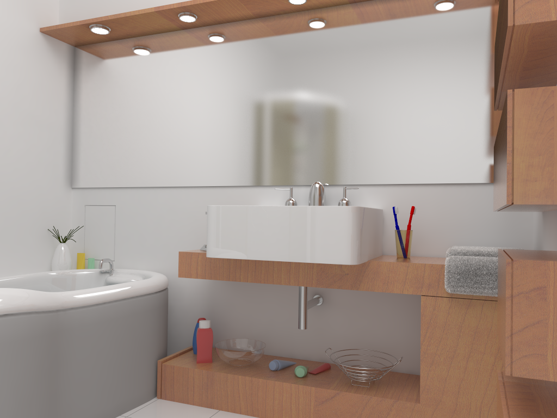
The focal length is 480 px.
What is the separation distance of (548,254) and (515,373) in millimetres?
328

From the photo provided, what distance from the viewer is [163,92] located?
2762 mm

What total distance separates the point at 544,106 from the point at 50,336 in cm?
167

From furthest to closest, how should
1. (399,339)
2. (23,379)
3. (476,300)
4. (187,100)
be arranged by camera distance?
1. (187,100)
2. (399,339)
3. (476,300)
4. (23,379)

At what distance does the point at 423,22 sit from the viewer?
7.30 ft

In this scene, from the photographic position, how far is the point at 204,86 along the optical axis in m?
2.66

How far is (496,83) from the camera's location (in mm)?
1588

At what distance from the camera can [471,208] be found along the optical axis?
7.01 feet

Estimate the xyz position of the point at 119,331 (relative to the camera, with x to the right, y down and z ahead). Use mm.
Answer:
(-693, 532, 2101)

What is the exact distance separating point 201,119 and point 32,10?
116 centimetres

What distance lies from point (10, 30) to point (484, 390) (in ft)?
9.41

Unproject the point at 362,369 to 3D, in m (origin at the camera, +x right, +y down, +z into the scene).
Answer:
(0.39, 0.75, 2.26)

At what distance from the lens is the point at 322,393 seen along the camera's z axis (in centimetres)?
201

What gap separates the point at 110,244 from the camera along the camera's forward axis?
9.49ft

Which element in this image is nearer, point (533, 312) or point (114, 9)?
point (533, 312)

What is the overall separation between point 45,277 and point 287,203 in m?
1.35

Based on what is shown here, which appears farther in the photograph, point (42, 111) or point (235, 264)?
point (42, 111)

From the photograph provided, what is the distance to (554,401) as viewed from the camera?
3.80 feet

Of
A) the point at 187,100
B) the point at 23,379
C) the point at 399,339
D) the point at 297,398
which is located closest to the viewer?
the point at 23,379

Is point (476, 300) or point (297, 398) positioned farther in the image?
point (297, 398)

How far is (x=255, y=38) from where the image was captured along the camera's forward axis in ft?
8.36

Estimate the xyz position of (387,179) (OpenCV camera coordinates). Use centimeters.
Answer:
(51, -14, 227)

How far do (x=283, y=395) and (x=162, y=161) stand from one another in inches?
56.8
